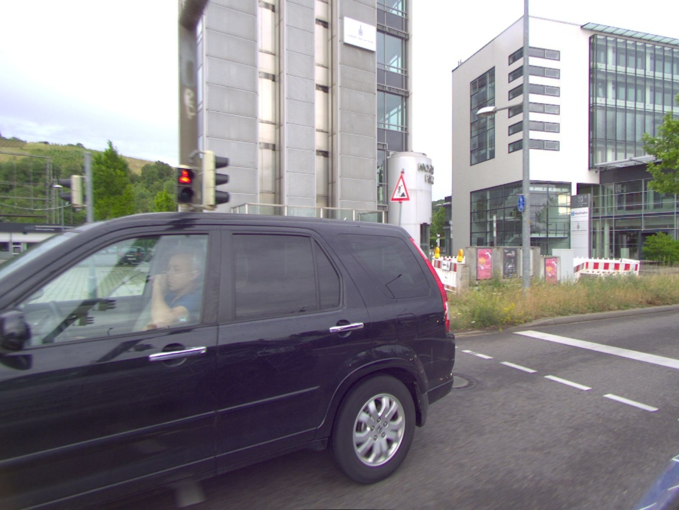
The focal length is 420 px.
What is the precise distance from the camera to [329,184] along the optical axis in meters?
22.8

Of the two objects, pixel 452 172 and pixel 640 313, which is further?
pixel 452 172

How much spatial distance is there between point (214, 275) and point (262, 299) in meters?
1.34

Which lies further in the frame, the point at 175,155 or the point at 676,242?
the point at 676,242

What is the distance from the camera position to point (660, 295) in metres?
11.4

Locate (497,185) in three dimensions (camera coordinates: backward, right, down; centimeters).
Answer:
(-4478, 1694, -722)

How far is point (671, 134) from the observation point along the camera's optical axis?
1684 cm

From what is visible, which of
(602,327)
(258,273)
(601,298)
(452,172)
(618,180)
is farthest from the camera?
(452,172)

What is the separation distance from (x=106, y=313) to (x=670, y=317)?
11.1 metres

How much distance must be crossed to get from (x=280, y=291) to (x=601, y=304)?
29.8 feet

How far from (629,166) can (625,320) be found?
39.8 meters

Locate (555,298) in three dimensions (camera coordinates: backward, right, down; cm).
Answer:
(-966, 499, 97)

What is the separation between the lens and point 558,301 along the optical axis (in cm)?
962

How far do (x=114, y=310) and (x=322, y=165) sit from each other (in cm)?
2056

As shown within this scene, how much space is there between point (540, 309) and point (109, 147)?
3070 centimetres

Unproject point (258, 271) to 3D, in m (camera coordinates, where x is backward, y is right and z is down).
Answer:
(-2.38, -0.46, 0.09)

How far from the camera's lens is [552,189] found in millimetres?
42247

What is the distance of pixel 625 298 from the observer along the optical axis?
10541mm

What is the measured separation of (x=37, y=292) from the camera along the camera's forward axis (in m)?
2.94

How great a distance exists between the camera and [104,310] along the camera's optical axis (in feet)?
10.5

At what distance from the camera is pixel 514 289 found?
33.9ft

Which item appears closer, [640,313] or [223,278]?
[223,278]

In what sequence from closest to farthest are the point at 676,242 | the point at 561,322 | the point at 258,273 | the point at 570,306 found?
the point at 258,273, the point at 561,322, the point at 570,306, the point at 676,242
